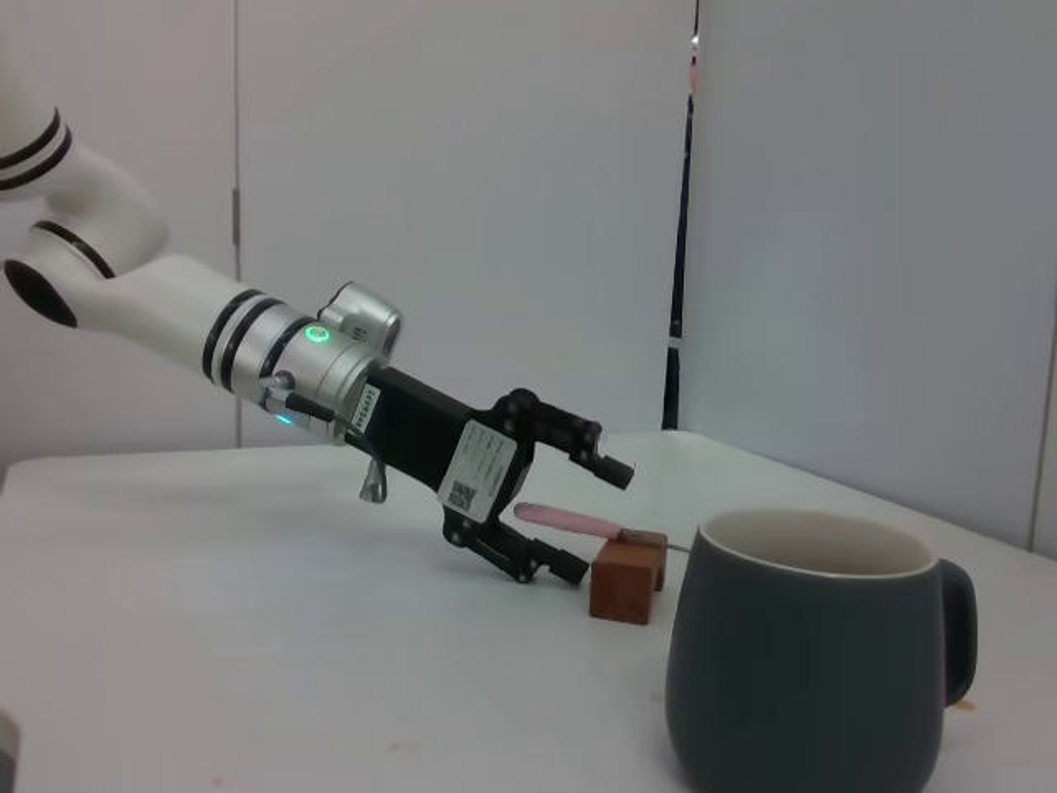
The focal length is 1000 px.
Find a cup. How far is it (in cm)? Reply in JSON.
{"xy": [823, 636], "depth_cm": 30.7}
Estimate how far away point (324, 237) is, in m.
0.84
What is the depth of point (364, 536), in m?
0.61
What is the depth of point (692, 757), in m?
0.34
